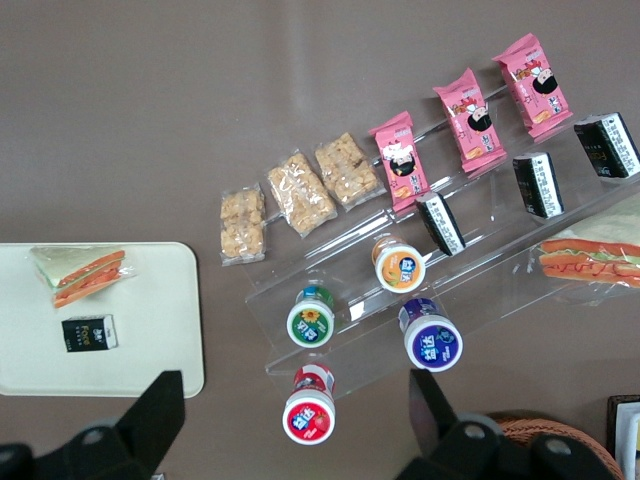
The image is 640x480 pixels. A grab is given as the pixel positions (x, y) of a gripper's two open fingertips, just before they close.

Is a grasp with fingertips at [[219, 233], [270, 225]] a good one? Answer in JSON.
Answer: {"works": true}

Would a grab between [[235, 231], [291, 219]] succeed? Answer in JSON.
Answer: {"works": false, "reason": "finger_hits_object"}

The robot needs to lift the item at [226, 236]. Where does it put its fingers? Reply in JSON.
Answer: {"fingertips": [[216, 227], [271, 223]]}

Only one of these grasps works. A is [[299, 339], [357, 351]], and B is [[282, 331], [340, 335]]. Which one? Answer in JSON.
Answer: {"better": "B", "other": "finger_hits_object"}

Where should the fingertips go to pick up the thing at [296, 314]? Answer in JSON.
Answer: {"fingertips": [[283, 309], [341, 323]]}

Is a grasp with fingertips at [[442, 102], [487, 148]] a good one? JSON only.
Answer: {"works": false, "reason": "too_narrow"}

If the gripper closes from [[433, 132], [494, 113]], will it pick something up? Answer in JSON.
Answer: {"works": true}

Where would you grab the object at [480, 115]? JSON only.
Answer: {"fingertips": [[435, 141], [494, 109]]}

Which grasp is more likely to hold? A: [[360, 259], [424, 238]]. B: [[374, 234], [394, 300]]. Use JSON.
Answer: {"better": "A", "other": "blocked"}

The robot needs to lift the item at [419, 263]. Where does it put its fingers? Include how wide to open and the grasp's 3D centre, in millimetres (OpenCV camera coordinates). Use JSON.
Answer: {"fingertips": [[371, 281], [423, 246]], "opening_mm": 75, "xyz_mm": [87, 28, 461]}

